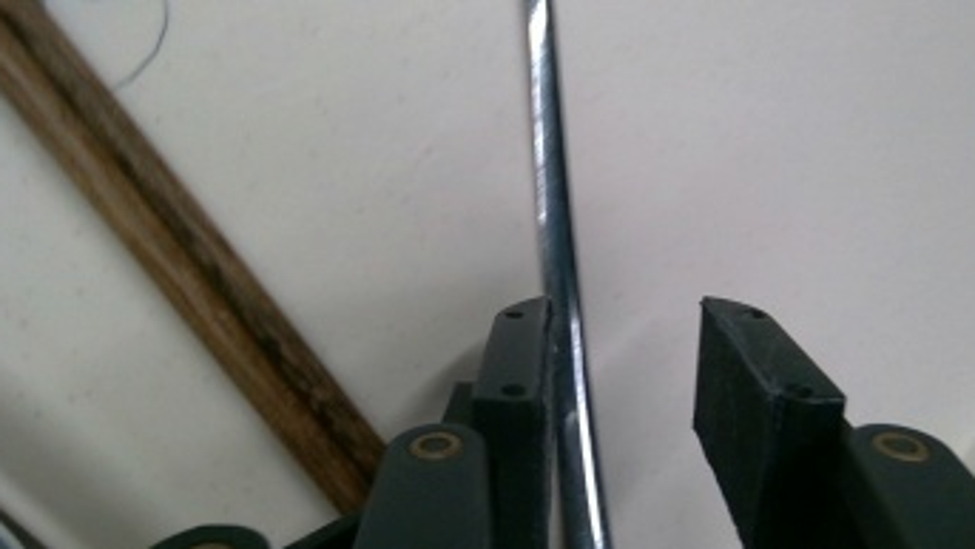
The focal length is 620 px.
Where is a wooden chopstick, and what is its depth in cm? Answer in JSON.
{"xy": [191, 271], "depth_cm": 9.1}
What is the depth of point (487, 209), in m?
0.12
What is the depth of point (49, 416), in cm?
8.6
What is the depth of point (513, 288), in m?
0.12
